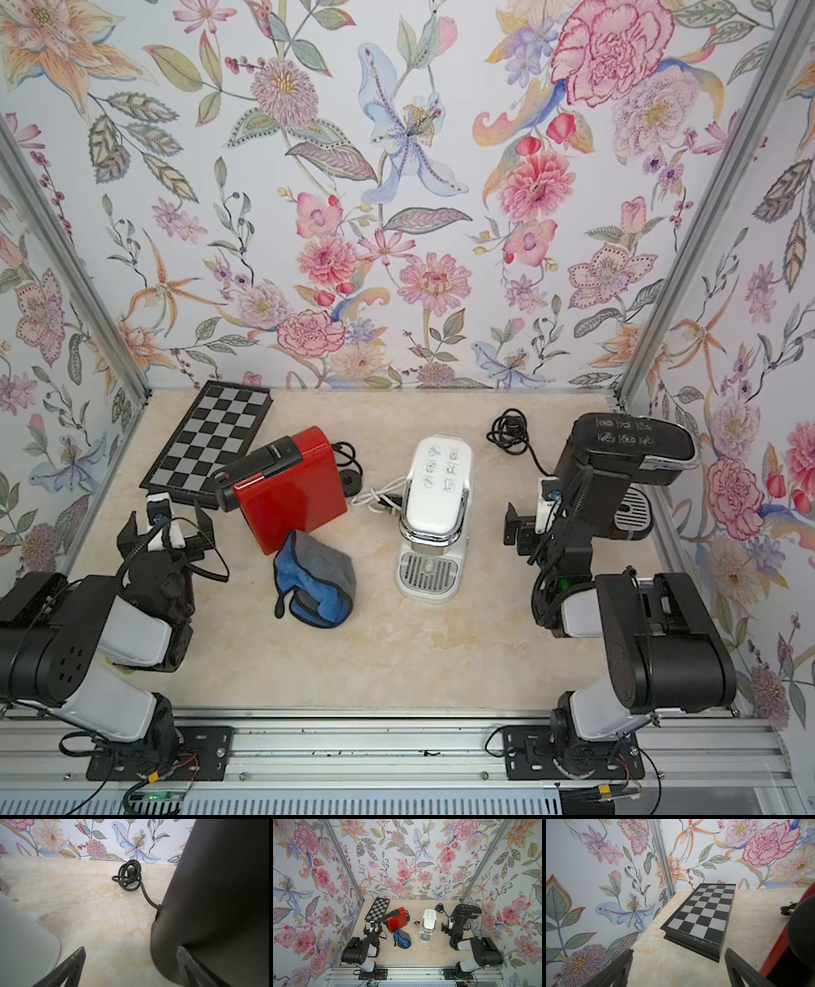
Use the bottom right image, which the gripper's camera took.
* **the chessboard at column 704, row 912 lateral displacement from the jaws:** right: 76 millimeters
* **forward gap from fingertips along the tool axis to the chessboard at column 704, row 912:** 178 millimeters
